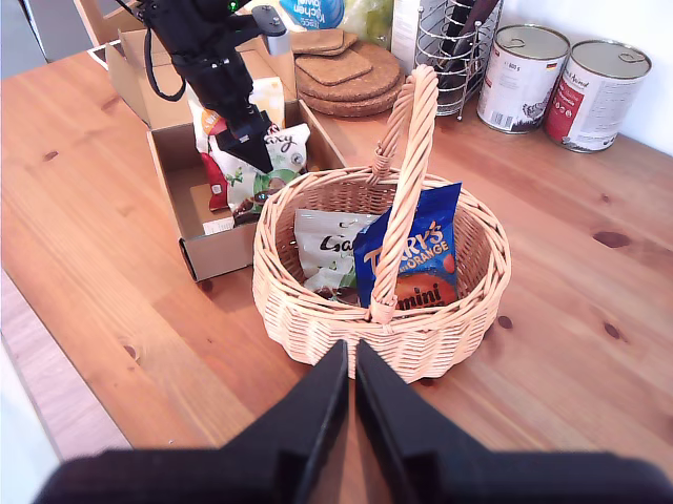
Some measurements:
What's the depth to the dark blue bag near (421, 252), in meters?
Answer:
Roughly 0.415 m.
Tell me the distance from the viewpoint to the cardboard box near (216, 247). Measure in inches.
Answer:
It's 18.9 in away.
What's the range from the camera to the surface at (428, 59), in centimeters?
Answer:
That's 70.3 cm.
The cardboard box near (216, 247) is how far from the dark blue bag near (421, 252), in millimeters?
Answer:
Just about 207 mm.
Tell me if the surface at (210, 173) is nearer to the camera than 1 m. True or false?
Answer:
True
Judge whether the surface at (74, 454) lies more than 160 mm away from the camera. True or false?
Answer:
True
